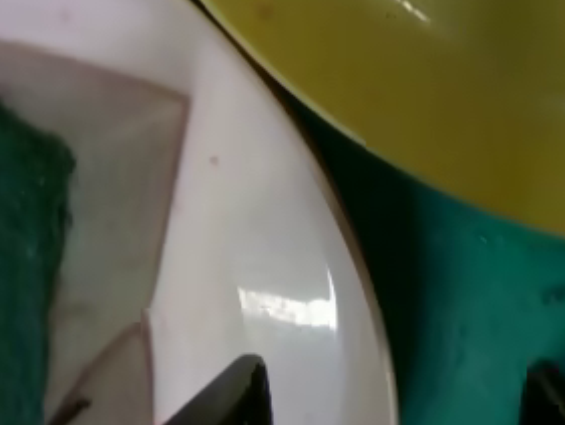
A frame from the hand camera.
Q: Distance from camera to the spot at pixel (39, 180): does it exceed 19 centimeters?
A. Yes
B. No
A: B
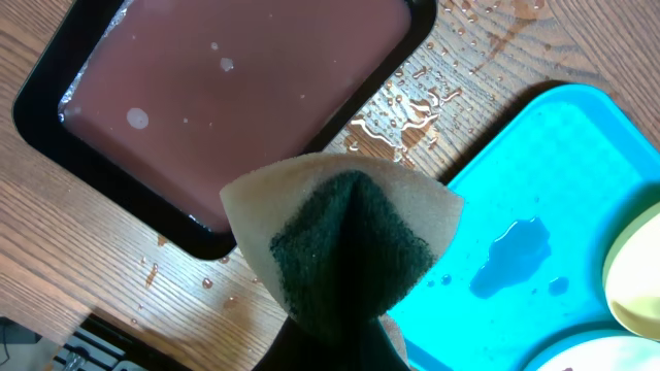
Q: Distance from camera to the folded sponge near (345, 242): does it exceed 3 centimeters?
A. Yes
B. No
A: A
